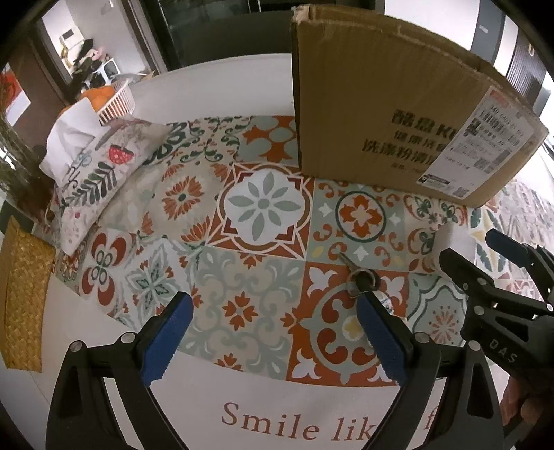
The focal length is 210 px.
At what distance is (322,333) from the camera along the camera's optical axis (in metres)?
0.15

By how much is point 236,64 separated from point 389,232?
476 mm

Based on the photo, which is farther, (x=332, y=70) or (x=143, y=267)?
(x=143, y=267)

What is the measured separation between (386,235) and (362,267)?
1.59 inches

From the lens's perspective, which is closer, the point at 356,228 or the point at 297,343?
the point at 297,343

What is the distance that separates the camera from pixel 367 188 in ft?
0.65

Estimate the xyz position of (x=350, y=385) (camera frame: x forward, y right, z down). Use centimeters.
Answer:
(13.1, 6.0, 12.0)

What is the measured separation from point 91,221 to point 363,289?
325mm

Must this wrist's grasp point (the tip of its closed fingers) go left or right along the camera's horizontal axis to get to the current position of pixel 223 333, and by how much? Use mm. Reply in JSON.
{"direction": "left", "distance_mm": 42}

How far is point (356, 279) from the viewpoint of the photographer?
0.530 feet

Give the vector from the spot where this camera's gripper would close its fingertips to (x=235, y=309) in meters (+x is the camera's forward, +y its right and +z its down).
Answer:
(0.036, -0.032, 0.027)

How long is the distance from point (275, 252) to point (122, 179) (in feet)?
0.75

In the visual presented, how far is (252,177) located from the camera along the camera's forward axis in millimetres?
217

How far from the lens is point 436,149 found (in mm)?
126

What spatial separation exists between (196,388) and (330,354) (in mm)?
118

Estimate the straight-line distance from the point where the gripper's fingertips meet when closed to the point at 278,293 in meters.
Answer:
0.04

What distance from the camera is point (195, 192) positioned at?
219 mm

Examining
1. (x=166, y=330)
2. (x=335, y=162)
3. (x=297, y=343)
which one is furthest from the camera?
(x=335, y=162)

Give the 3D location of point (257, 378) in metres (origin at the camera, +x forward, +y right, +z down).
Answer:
(0.142, -0.014, 0.114)

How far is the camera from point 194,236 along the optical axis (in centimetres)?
19.8

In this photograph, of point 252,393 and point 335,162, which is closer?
point 252,393

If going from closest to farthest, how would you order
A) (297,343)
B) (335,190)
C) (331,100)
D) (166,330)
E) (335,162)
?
(166,330) < (331,100) < (297,343) < (335,162) < (335,190)

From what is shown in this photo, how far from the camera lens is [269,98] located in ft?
0.93

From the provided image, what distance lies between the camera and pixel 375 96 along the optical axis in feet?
0.35

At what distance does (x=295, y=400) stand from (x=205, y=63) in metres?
0.68

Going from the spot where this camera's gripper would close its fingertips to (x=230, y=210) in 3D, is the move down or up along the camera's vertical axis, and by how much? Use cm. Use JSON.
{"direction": "up", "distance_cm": 5.9}

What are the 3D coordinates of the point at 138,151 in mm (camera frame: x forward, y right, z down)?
(230, -185, -115)
